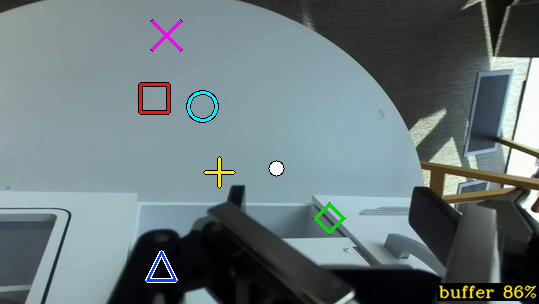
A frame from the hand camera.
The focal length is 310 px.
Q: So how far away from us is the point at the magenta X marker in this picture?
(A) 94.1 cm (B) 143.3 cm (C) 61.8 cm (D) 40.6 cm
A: D
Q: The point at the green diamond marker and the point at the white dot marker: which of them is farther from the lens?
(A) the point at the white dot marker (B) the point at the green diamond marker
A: A
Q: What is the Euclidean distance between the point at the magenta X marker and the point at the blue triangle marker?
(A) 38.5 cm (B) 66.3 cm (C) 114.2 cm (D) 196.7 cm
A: A
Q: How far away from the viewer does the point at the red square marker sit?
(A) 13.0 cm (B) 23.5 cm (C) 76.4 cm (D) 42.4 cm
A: D
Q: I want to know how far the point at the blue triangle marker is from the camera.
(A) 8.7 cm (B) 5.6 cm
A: A
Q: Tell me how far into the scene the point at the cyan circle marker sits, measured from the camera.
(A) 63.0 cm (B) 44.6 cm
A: B
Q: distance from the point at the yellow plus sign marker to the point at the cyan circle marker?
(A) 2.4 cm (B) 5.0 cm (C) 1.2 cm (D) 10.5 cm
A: D
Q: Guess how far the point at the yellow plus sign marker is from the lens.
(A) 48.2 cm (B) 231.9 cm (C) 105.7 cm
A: A
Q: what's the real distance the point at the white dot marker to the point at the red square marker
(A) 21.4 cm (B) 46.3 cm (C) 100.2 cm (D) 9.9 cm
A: A
